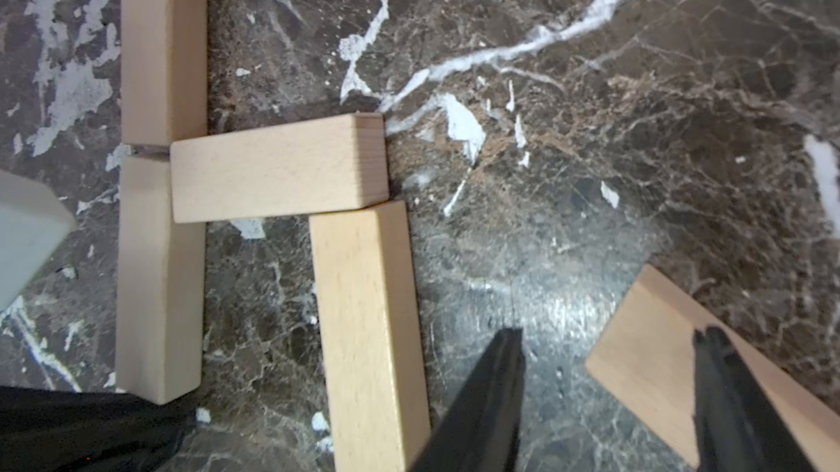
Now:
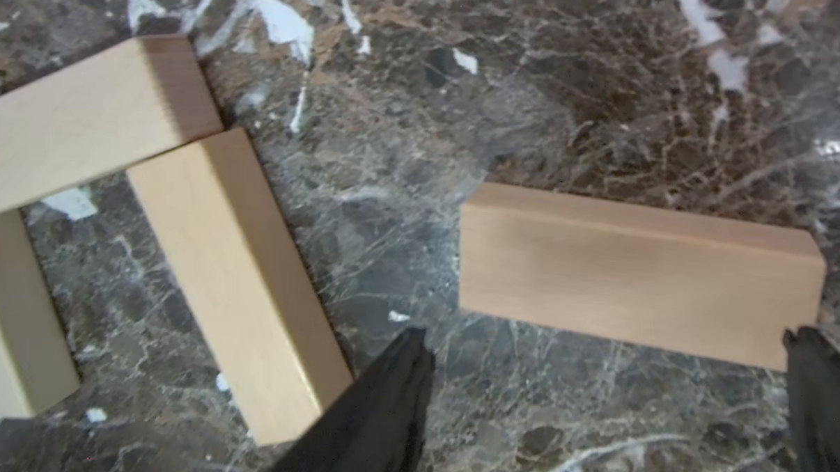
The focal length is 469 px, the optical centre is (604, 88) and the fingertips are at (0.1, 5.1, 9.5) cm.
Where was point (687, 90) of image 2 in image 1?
[814, 276]
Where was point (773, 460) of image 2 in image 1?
out of view
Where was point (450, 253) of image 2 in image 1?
[554, 365]
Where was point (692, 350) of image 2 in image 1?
out of view
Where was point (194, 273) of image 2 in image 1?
[336, 320]
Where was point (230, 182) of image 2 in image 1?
[387, 250]
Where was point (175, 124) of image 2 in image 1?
[360, 190]
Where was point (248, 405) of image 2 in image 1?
[343, 455]
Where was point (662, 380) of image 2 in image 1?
out of view
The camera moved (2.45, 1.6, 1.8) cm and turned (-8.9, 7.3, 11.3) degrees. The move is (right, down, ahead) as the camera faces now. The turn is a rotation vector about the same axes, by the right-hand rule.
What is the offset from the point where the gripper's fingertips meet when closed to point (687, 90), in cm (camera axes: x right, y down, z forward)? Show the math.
Match in image 1: (814, 276)
Lens distortion: small
Without the rotation = (814, 276) rotated by (8.9, -7.3, -11.3) degrees = (762, 155)
Disparity in x = 762 - 687 = 75 px
Pixels from centre = 762 - 604 = 158 px
Depth = (focal length * move right - pixels from centre * move ahead) / disparity = (469 * 2.45 - 158 * 1.8) / 75 = (1149.05 - 284.4) / 75 = 864.65 / 75 = 11.5 cm
Right of the camera = (x - centre x) * depth / focal length = (687 - 604) * 11.5 / 469 = 2.0 cm
Down from the camera = (y - centre y) * depth / focal length = (90 - 88) * 11.5 / 469 = 0.0 cm
Offset = (right, down, depth) - fingertips = (2.0, 0.0, 11.5) - (0.1, 5.1, 9.5) = (1.9, -5.1, 2.0) cm
Between the fingers? no
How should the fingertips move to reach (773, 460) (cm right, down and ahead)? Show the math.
Match in image 1: out of view, so can't triangulate
Depth by eye ≈ 13.6 cm
Right of the camera ≈ 4.9 cm
Down from the camera ≈ 10.1 cm
Offset = (right, down, depth) - fingertips = (4.9, 10.1, 13.6) - (0.1, 5.1, 9.5) = (4.8, 5.0, 4.1) cm
Between the fingers? no
